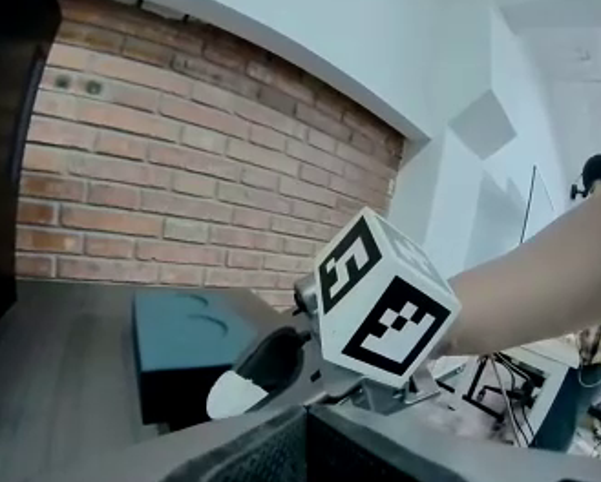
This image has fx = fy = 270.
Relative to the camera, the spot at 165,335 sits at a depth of 0.294 m.
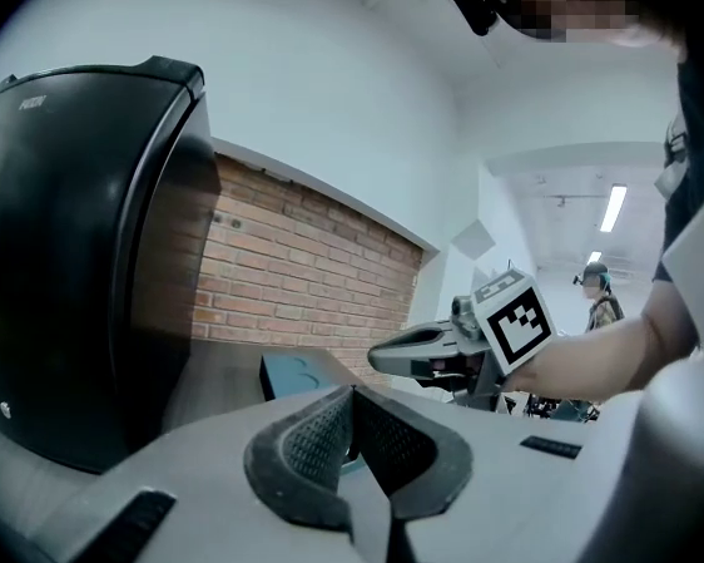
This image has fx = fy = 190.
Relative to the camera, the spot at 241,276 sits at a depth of 0.651 m.
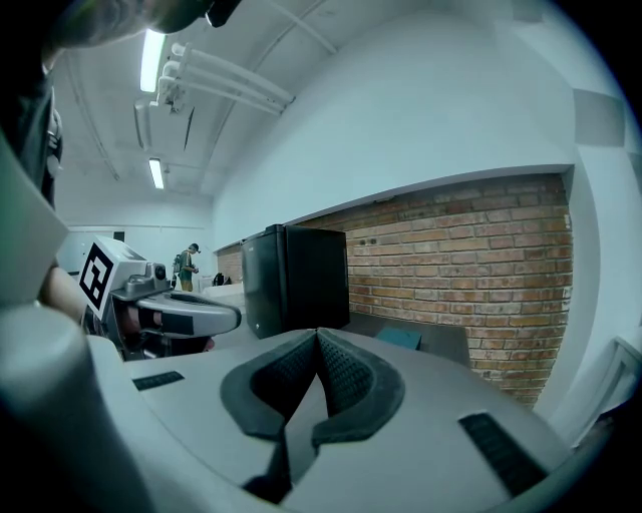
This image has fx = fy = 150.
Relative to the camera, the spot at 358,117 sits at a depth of 0.730 m.
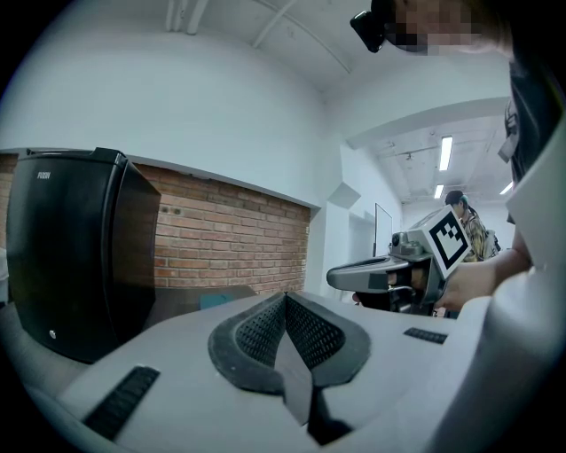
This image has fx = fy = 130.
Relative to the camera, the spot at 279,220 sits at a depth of 1.069 m.
